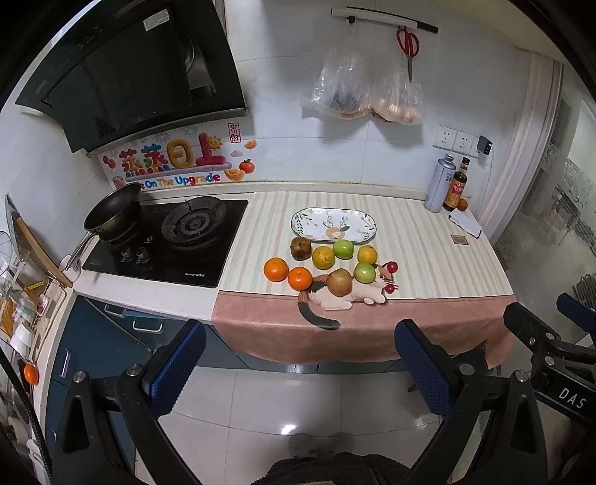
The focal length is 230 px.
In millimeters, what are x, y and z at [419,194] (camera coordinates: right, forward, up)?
(511, 850, 252)

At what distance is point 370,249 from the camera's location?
624 mm

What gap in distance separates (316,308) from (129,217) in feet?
2.504

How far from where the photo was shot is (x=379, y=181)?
84.5 cm

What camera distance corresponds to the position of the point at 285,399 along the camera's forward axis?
1.047 meters

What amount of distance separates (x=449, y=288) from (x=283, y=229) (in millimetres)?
569

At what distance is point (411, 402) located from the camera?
980 millimetres

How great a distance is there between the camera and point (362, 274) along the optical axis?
1.925 ft

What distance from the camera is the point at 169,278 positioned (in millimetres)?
625

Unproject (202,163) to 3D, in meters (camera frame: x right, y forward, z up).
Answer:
(-0.394, 0.823, 0.365)

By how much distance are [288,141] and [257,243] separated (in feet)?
1.247

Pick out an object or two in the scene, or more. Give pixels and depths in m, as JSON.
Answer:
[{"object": "green apple", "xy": [343, 248], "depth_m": 0.636}, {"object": "black gas hob", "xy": [175, 243], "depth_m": 0.667}, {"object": "flat calico cat-shaped toy", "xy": [345, 300], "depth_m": 0.576}, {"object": "smaller yellow citrus", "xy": [367, 254], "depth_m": 0.620}, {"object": "striped counter mat", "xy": [428, 243], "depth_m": 0.704}]

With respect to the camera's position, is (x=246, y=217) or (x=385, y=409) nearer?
(x=246, y=217)

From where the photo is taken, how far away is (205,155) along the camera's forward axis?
2.603 feet

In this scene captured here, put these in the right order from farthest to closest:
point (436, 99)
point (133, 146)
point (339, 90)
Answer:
point (133, 146) → point (436, 99) → point (339, 90)

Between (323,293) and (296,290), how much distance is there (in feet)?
0.229

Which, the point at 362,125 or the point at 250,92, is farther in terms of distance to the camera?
the point at 362,125

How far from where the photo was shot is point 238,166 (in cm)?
83.6
